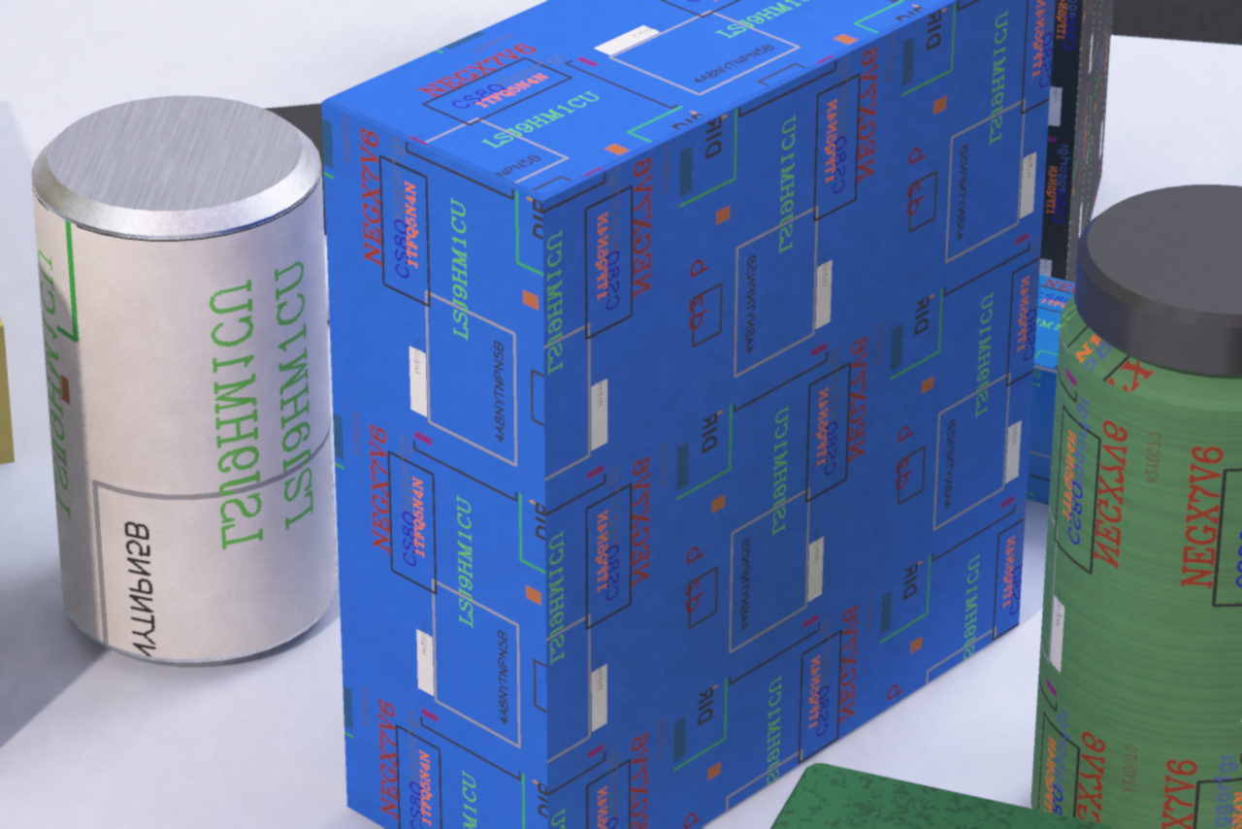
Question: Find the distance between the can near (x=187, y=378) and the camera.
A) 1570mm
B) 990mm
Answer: B

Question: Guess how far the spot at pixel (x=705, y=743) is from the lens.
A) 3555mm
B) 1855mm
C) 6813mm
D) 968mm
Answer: D

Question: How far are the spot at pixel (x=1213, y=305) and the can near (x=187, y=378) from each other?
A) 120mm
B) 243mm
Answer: B

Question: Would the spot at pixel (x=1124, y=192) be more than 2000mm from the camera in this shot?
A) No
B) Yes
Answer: A

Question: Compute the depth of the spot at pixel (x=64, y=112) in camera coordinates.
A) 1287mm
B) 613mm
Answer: A

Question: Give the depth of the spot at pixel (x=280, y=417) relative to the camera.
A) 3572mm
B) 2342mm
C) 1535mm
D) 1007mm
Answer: D

